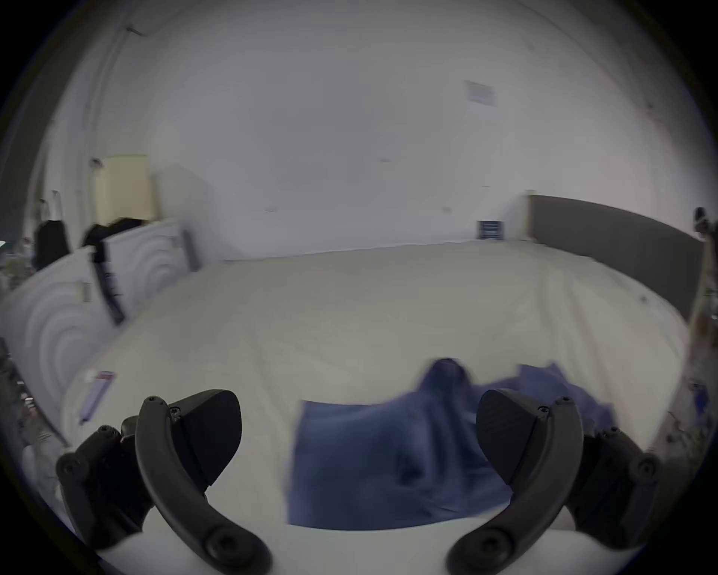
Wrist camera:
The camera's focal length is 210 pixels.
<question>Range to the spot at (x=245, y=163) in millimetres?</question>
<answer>958 mm, roughly.</answer>
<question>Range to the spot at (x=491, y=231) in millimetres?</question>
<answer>1147 mm, roughly.</answer>
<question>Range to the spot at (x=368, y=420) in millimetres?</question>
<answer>241 mm, roughly.</answer>
